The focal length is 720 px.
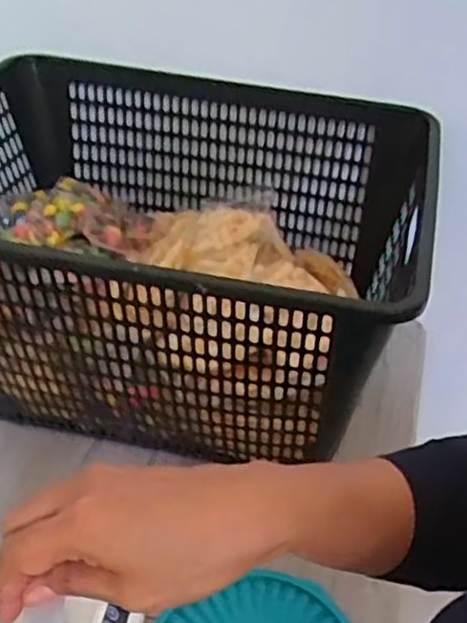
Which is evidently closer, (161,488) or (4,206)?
(161,488)

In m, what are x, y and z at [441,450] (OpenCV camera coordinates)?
(0.133, 0.089, 0.446)

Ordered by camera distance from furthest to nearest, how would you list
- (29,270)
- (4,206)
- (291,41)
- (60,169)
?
1. (60,169)
2. (4,206)
3. (291,41)
4. (29,270)

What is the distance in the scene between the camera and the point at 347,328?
1.987 ft

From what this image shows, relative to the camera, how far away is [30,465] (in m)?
0.84

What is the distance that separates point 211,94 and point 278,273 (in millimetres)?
251

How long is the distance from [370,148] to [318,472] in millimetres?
637

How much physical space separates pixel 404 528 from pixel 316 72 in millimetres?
594

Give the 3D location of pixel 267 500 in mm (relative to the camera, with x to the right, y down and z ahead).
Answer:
(16, 90, 336)

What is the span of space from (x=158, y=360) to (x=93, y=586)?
389mm

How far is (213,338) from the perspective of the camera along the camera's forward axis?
2.201 ft

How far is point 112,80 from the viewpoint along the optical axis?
94.8cm

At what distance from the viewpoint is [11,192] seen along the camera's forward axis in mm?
934

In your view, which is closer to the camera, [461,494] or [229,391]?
[461,494]

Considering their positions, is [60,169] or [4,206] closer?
[4,206]

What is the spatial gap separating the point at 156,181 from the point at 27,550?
75.5 centimetres

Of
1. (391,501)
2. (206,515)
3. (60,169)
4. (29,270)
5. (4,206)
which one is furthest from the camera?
(60,169)

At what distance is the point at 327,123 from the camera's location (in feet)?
3.04

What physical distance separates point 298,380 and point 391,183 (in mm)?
374

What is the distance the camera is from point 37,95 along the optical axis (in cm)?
96.4

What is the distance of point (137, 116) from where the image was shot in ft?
3.20

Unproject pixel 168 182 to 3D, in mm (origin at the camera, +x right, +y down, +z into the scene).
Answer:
(-89, -178, 1017)

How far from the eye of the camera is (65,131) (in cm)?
99.6
